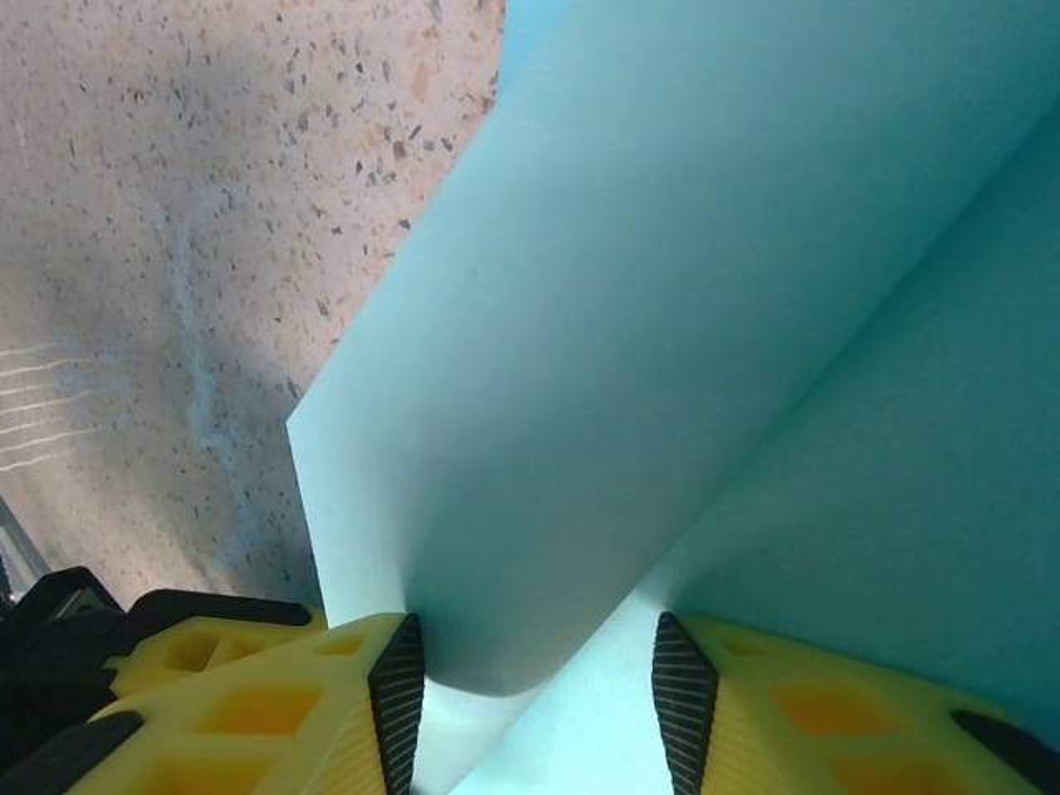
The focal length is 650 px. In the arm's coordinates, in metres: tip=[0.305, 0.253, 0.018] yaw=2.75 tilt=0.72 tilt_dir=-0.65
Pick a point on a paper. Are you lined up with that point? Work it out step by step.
Paper: pixel (535, 454)
Where the gripper would land, going straight down: (542, 645)
Offset right in the image ≈ 0.005 m
Offset up in the image ≈ 0.032 m
Image right, in the arm's axes = (cos(yaw), sin(yaw)) = (cos(2.75), sin(2.75)) = (-0.924, 0.382)
Image up, in the arm's axes = (-sin(yaw), cos(yaw)) = (-0.382, -0.924)
Move = offset right · image right + offset up · image up = 0.005 · (-0.924, 0.382) + 0.032 · (-0.382, -0.924) = (-0.017, -0.028) m
Goal = tip + move = (0.305, 0.253) + (-0.017, -0.028) = (0.288, 0.225) m
Length of the move = √((-0.017)² + (-0.028)²) = 0.033 m
Lined up (within 0.02 m)? 0.033 ≥ 0.02, so no
